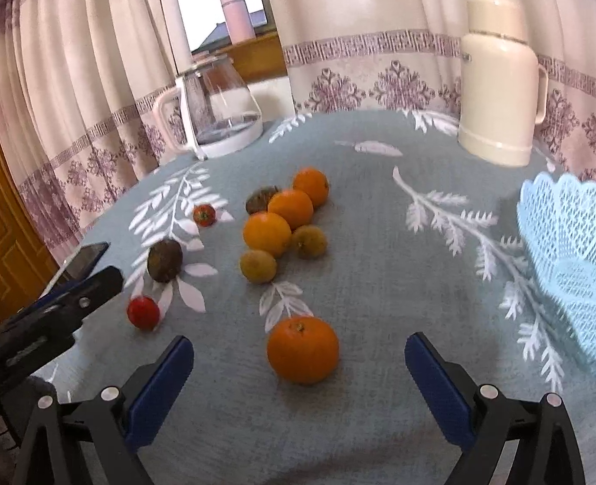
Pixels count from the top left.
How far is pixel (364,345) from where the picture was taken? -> About 0.15 meters.
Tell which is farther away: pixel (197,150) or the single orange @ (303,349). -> Pixel (197,150).
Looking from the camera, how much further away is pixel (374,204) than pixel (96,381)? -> About 0.10 meters.
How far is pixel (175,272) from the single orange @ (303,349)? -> About 0.16 meters.
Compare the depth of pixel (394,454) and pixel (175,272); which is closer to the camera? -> Pixel (394,454).
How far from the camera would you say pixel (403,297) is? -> About 0.17 meters.
